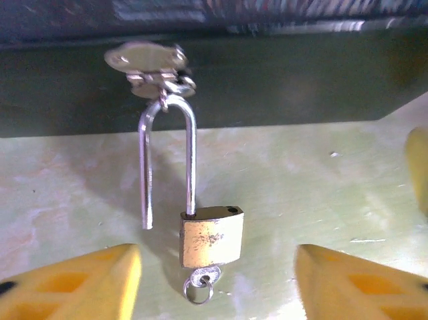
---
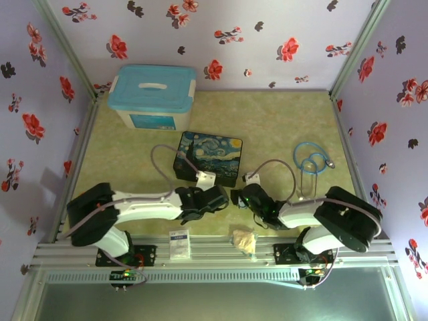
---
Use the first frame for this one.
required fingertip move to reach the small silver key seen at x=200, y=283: 0.01 metres to the left / 0.05 metres down / 0.02 metres forward
